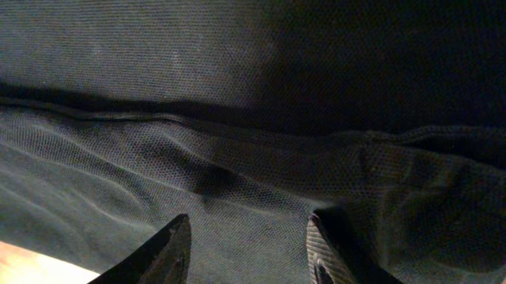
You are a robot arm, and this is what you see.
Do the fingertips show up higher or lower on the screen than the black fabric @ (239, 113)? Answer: Lower.
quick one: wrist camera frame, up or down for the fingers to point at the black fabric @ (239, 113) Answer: Up.
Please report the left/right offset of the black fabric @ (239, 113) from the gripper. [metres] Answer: Left: 0.003 m.
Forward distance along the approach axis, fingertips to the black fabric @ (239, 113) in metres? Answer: 0.011 m.
